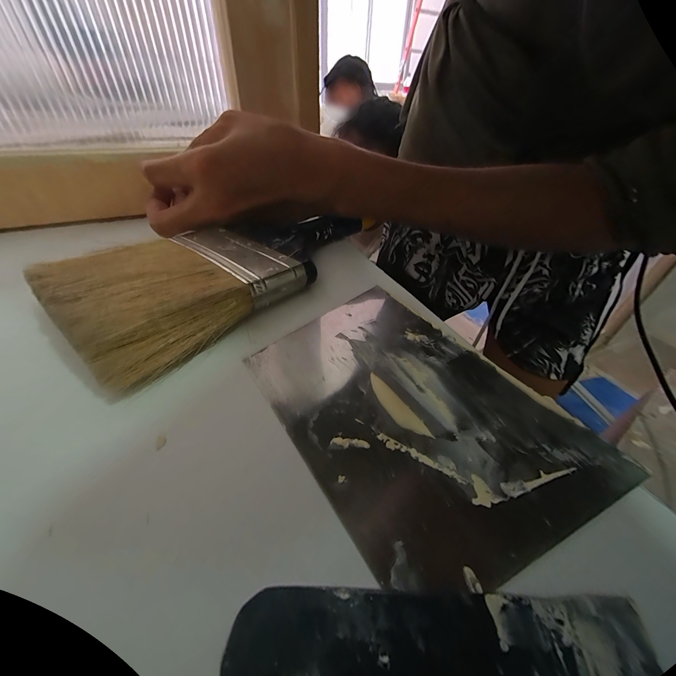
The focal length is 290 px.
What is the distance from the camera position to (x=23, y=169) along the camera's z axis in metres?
0.214

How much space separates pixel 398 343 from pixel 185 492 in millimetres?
108

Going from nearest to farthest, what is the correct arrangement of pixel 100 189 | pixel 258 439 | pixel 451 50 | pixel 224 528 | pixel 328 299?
pixel 224 528 → pixel 258 439 → pixel 328 299 → pixel 100 189 → pixel 451 50

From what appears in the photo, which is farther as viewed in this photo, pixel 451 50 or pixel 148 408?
pixel 451 50

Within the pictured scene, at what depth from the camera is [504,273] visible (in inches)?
15.67

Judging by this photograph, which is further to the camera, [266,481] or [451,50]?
[451,50]

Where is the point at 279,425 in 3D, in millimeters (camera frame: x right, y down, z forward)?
(-22, 34, 110)

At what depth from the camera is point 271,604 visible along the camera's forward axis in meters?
0.071

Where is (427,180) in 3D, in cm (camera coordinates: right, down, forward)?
(6.5, -11.5, 20.9)

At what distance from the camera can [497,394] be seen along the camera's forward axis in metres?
0.124

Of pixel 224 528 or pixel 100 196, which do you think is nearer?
pixel 224 528

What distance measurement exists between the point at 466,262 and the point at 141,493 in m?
0.455

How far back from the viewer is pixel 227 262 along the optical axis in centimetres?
16.3

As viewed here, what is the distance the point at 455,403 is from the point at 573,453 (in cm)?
4.3

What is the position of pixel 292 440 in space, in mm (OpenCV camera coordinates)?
(-17, 38, 105)

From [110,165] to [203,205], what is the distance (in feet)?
0.377

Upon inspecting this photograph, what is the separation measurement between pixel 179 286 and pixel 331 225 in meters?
0.131

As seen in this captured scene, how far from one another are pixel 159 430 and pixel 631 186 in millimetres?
311

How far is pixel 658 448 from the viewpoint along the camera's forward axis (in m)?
0.320

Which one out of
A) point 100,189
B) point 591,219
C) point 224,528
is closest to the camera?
point 224,528

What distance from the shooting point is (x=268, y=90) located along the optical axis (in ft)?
0.827

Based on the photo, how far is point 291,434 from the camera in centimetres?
10.7

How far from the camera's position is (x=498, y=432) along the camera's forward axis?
0.110 meters
